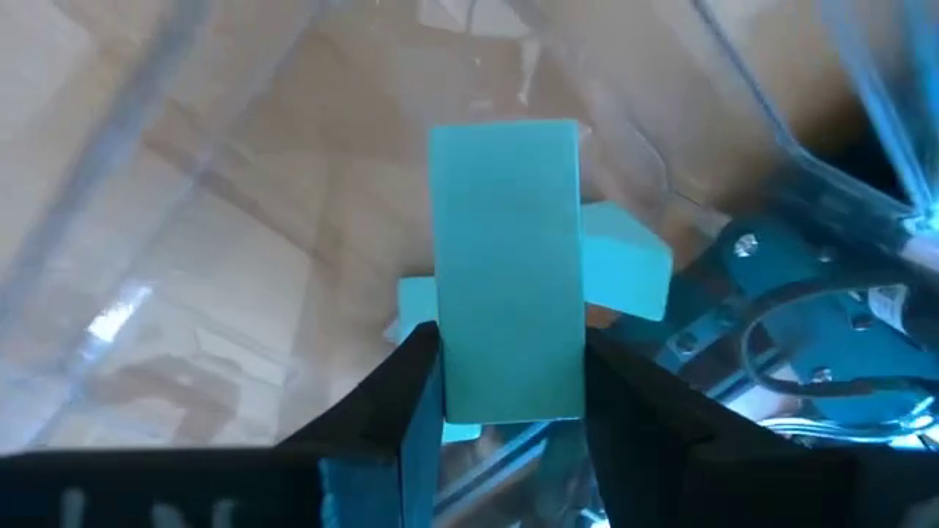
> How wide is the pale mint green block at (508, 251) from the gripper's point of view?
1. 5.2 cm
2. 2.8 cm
2
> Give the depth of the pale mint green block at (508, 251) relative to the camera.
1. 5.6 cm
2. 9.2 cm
2
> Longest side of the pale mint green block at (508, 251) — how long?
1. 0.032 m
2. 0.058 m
2
